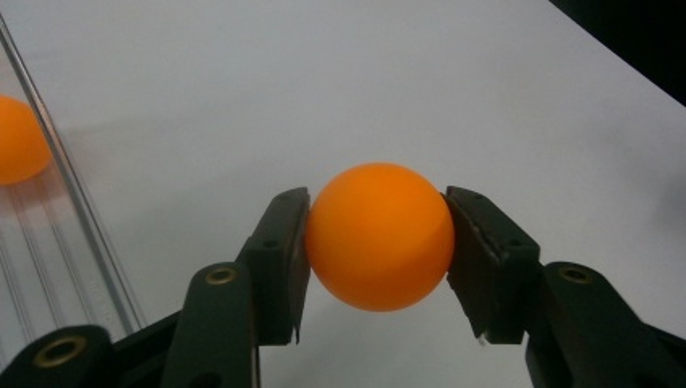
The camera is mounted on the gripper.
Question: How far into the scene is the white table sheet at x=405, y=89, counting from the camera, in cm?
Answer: about 29 cm

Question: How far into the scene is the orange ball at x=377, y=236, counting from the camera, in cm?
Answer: about 7 cm

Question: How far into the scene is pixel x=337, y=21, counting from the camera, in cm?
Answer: about 32 cm

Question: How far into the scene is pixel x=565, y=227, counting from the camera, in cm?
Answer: about 26 cm

